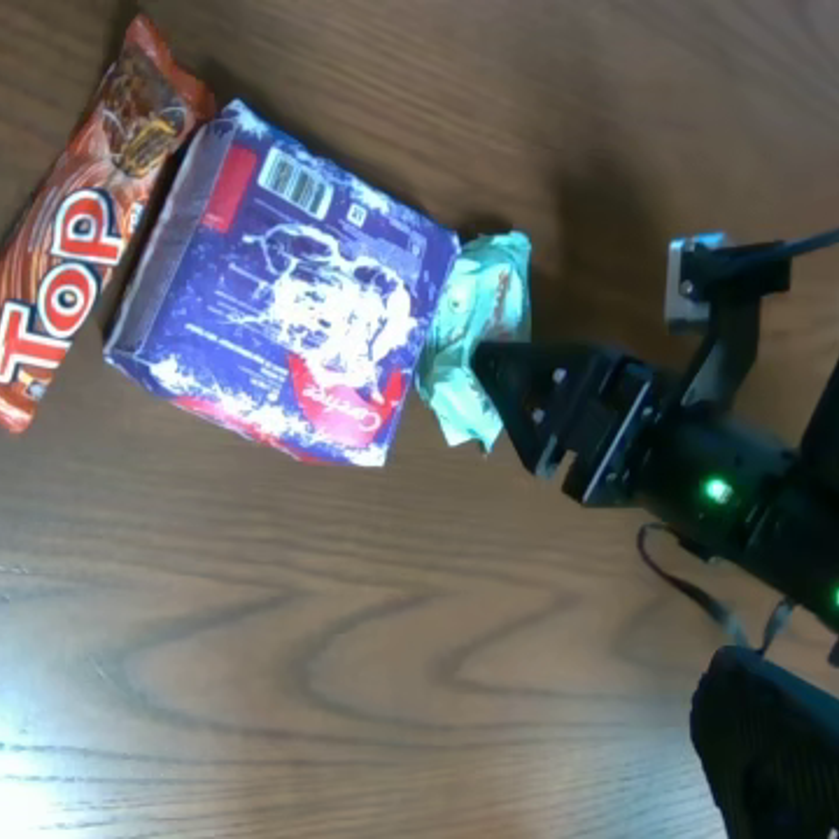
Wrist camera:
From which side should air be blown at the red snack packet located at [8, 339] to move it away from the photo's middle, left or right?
right
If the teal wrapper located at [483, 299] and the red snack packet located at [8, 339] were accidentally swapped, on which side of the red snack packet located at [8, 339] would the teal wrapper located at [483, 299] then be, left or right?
left
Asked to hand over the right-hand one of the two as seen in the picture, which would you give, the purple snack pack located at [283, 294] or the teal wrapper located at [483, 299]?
the teal wrapper
